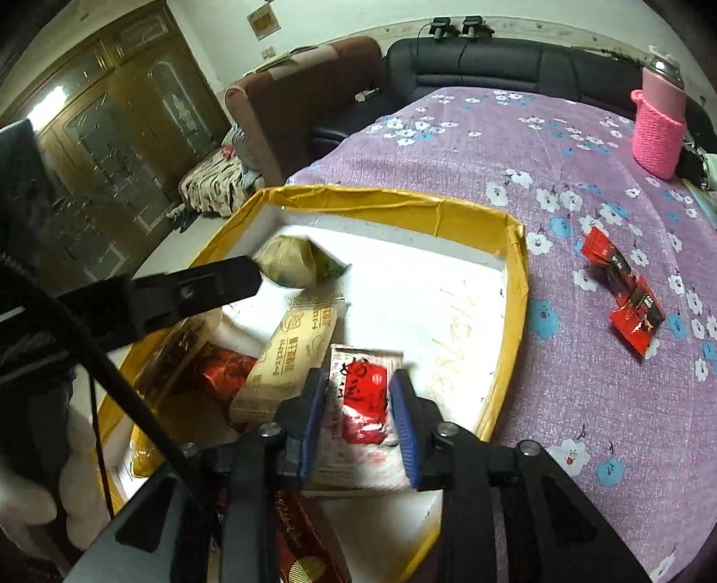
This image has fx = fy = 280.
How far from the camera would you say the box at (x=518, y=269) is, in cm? I'd estimate 12.1 cm.
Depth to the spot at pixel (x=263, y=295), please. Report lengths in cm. 21.2 cm, roughly.
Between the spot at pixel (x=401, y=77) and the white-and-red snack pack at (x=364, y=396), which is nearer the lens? Going with the white-and-red snack pack at (x=364, y=396).
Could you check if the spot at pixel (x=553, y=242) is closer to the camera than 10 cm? No.
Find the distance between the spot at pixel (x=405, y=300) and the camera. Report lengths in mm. Looks like 175 mm.
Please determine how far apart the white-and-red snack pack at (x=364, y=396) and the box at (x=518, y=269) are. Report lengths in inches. About 3.7 in.
